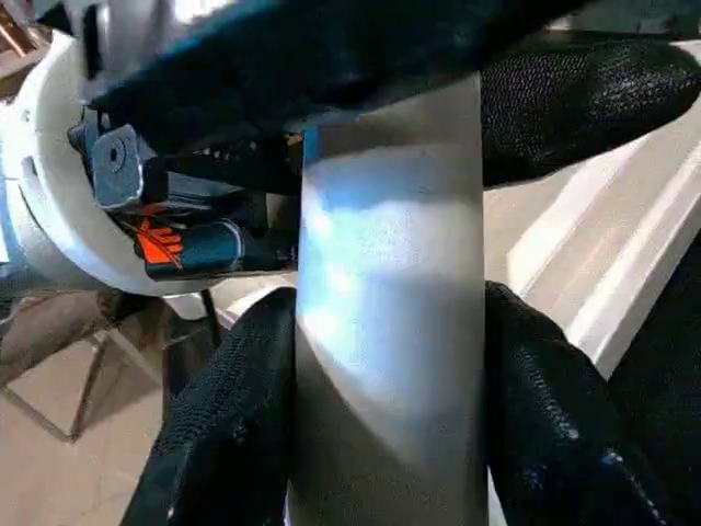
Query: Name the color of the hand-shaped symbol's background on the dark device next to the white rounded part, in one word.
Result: Orange
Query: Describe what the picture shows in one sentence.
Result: A pale, flat-faced bar is seen up close between black textured gripper fingers, with a white rounded machine part and thin metal legs in the background.
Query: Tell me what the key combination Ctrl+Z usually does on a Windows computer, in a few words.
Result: Undoes the last action
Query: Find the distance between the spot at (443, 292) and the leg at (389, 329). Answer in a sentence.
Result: The segment joining the spot at (443, 292) and the leg at (389, 329) has a length of 1.2 centimeters.
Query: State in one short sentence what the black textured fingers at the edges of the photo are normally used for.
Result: They are used for gripping and holding objects.
